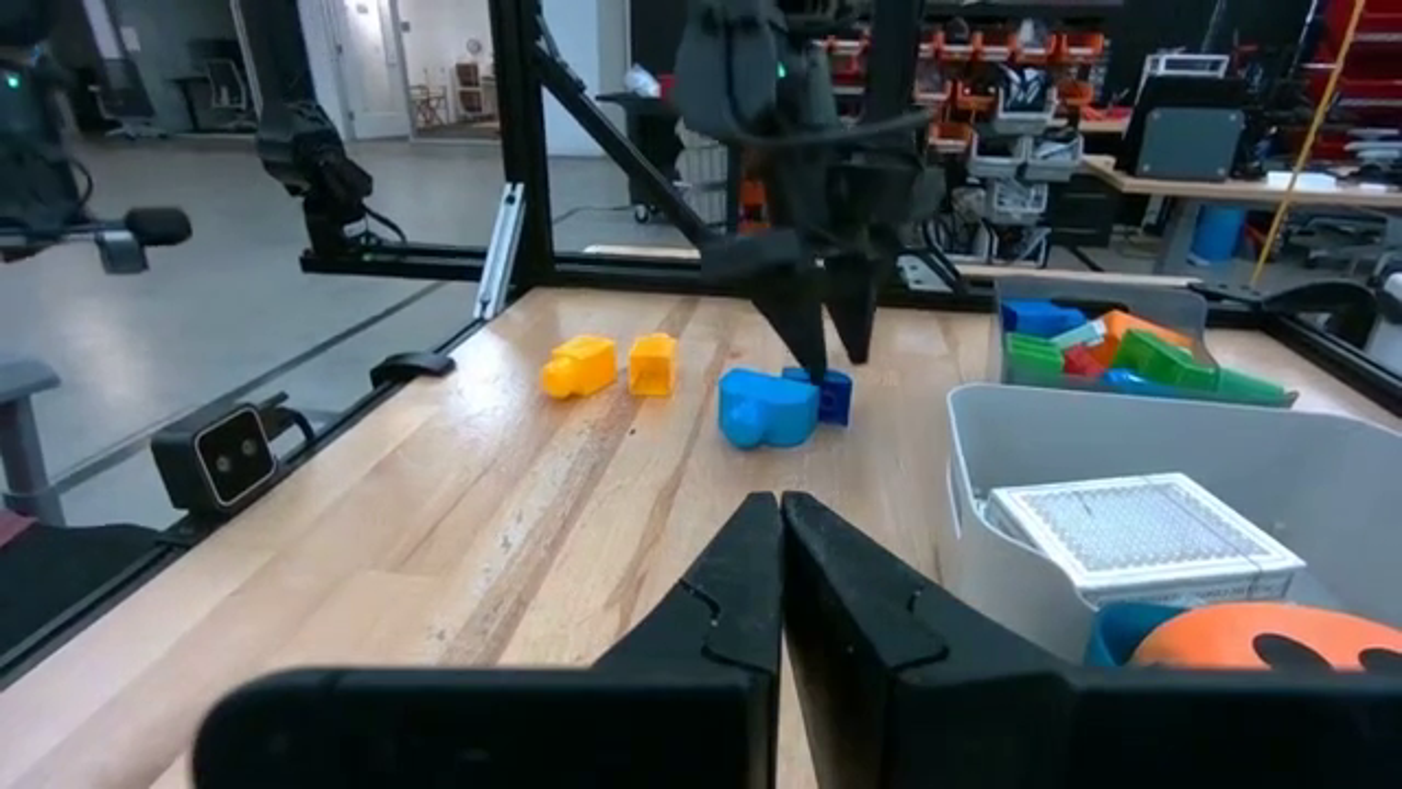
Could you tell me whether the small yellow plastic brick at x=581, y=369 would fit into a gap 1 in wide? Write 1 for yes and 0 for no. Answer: 0
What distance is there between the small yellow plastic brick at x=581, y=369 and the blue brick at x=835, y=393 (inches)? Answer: ~7.2 in
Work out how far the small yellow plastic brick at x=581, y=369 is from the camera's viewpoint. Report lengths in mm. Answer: ~521 mm
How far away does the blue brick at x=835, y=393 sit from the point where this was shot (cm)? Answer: ~49.1 cm
